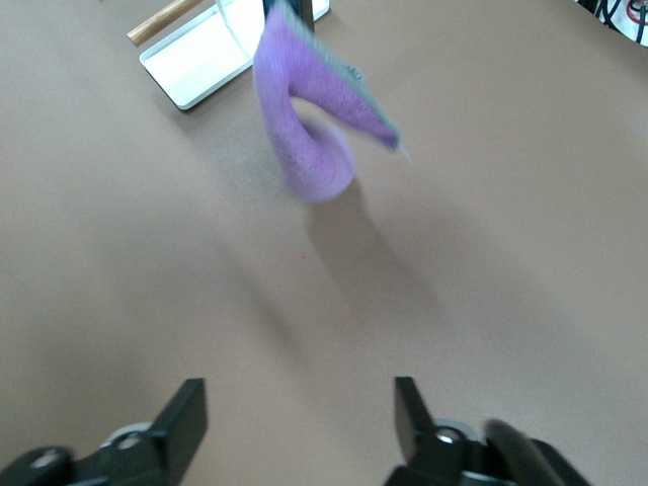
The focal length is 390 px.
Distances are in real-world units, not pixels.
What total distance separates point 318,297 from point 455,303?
0.14m

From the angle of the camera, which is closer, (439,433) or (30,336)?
(439,433)

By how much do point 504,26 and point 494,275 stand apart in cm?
32.3

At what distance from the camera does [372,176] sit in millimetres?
442

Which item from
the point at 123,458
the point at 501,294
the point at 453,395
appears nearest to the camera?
the point at 123,458

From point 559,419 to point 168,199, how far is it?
0.46m

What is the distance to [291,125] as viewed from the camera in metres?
0.30

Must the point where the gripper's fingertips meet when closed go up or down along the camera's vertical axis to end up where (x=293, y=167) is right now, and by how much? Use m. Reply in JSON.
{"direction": "up", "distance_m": 0.126}

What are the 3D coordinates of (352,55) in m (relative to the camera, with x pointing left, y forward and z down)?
(-0.033, 0.492, -0.239)

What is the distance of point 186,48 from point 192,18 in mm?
49

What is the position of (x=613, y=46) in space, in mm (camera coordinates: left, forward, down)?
(-347, 470, -240)

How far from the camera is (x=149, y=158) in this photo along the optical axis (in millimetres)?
468

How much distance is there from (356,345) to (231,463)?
162 millimetres

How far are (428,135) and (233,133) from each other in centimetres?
23.1

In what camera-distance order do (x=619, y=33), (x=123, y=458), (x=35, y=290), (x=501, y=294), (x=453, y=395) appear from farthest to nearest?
(x=619, y=33) → (x=35, y=290) → (x=501, y=294) → (x=453, y=395) → (x=123, y=458)

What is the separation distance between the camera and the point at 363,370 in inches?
15.09

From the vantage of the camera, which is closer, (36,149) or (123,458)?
(123,458)

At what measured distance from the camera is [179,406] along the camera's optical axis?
12.9 cm

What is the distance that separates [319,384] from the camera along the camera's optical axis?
38.2 centimetres

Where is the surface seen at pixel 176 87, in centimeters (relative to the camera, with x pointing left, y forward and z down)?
(18.8, 49.0, -19.8)

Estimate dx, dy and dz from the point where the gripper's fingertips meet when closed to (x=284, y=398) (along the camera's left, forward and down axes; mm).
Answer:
(31, 217, 90)

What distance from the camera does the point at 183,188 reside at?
45.3 centimetres

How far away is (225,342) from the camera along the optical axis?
39.9cm

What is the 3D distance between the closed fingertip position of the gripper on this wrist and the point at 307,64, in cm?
21.2

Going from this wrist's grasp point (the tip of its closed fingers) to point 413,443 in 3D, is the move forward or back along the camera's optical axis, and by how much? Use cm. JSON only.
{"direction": "back", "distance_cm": 4.8}

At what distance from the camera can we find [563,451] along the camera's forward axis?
0.35m

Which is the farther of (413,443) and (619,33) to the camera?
(619,33)
